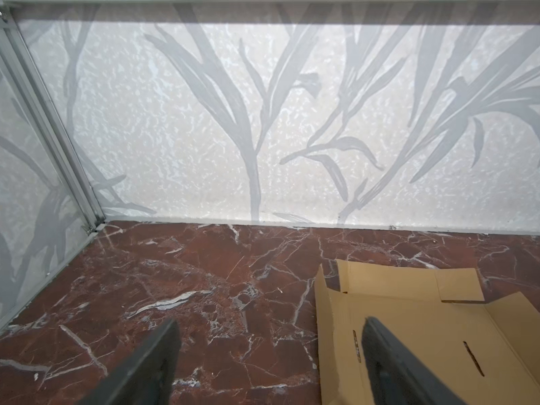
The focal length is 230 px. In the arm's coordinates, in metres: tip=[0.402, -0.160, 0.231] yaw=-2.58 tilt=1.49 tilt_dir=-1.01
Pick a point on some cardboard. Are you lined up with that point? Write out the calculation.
Cardboard: pixel (426, 302)
Going straight down, the gripper lands: below the image
Offset right in the image ≈ 0.250 m
Offset up in the image ≈ 0.174 m
Image right, in the arm's axes = (cos(yaw), sin(yaw)) = (cos(-2.58), sin(-2.58)) = (-0.846, -0.533)
Image up, in the arm's axes = (-sin(yaw), cos(yaw)) = (0.533, -0.846)
Move = offset right * image right + offset up * image up = 0.250 * (-0.846, -0.533) + 0.174 * (0.533, -0.846) = (-0.119, -0.280) m
Target = tip + move = (0.402, -0.160) + (-0.119, -0.280) = (0.283, -0.440) m
Distance to move = sqrt((-0.119)^2 + (-0.280)^2) = 0.304 m
Lined up (within 0.02 m)? 0.304 >= 0.02, so no
